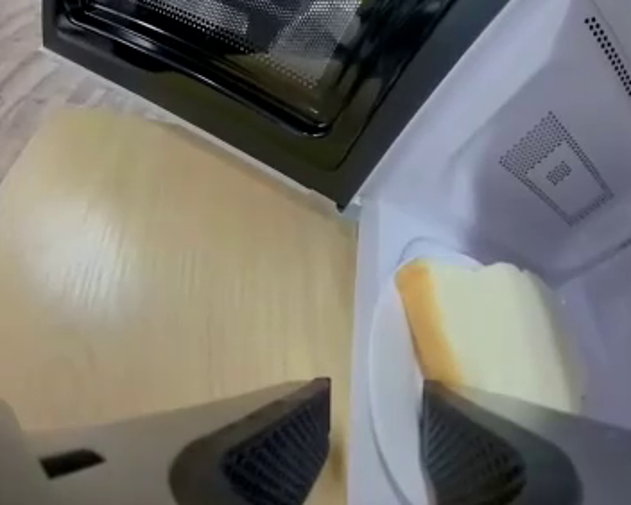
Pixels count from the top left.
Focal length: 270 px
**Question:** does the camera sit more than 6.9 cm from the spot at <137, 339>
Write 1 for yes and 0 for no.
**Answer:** 1

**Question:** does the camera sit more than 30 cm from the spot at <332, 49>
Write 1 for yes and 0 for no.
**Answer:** 0

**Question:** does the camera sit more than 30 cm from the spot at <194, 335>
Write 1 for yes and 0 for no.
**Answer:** 0

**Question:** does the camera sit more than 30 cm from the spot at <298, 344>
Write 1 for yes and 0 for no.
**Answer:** 0

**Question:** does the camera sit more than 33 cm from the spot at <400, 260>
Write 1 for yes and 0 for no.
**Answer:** 0

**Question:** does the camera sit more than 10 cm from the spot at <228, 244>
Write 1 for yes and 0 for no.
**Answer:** 1

